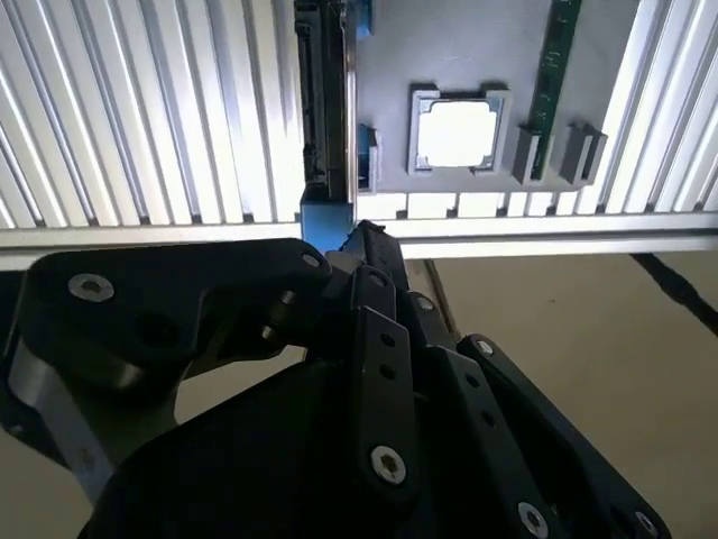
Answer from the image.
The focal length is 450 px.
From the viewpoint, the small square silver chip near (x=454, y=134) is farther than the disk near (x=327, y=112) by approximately 14.0 cm.
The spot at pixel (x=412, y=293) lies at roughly 12.5 cm from the camera.
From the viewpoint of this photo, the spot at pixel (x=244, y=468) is 6.3 cm away.
